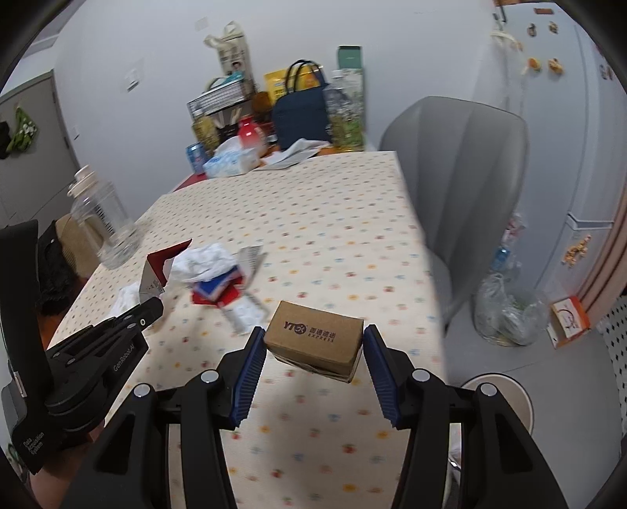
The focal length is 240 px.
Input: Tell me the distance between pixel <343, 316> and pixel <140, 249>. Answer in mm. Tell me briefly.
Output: Measured in 3D, the distance from pixel <343, 316> to pixel <140, 249> is 491 millimeters.
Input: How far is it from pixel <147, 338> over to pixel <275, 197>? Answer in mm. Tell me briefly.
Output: Pixel <147, 338> and pixel <275, 197> are 329 millimeters apart.
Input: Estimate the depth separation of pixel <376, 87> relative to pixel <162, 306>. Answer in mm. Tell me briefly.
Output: The extra depth of pixel <376, 87> over pixel <162, 306> is 563 millimeters.
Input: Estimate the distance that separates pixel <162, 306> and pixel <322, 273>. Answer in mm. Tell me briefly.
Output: The distance separating pixel <162, 306> and pixel <322, 273> is roughly 172 millimeters.
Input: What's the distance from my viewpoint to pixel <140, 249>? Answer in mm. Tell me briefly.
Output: The distance from the camera to pixel <140, 249> is 417 millimeters.
